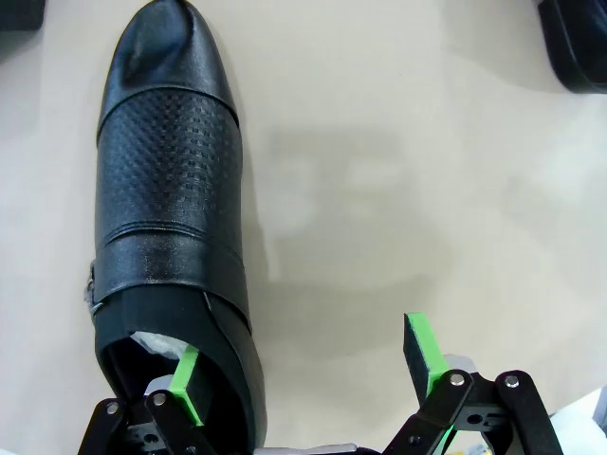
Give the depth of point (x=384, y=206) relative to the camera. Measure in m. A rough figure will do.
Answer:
Approx. 0.21 m
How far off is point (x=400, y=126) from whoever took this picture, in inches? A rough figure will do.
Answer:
Approx. 8 in
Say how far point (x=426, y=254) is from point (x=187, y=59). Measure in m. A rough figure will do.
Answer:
Approx. 0.18 m
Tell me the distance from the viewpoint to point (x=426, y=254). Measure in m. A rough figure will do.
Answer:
Approx. 0.21 m
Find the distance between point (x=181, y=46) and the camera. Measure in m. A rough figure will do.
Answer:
Approx. 0.15 m
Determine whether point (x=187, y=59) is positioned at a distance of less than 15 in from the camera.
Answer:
Yes
